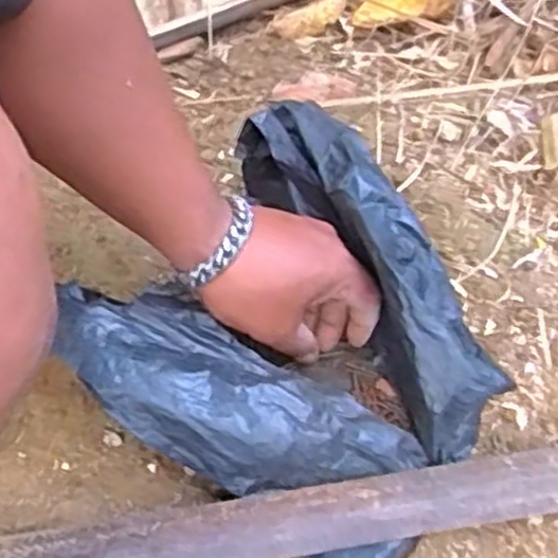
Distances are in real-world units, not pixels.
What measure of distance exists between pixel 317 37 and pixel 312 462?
46.7 centimetres

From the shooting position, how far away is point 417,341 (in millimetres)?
455

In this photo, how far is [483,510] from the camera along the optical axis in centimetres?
44.1

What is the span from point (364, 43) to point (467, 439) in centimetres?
42.7

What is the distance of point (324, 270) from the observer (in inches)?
18.24

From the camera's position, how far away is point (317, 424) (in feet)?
1.478

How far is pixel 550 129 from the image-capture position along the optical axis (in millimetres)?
633

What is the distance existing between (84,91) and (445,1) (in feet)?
1.649

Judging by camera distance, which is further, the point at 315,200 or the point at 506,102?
the point at 506,102

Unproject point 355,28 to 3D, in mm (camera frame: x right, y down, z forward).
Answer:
(74, -244, 756)

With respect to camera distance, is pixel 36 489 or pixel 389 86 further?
pixel 389 86

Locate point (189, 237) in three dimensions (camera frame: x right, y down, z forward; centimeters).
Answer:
(-4.9, -2.3, 42.8)

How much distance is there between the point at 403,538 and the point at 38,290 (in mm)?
291

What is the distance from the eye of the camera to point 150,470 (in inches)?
19.33

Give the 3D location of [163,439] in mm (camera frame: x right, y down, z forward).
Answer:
(-65, 91, 447)

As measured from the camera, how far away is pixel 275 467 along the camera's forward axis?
0.452 metres

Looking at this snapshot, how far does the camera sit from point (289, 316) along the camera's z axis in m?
0.465

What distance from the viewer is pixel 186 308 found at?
47.5cm

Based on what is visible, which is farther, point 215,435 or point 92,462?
point 92,462

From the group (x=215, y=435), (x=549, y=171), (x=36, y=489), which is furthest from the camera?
(x=549, y=171)

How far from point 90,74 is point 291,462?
0.238 metres

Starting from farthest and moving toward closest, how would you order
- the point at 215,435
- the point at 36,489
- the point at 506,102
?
the point at 506,102 > the point at 36,489 > the point at 215,435

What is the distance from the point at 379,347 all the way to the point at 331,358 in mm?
35
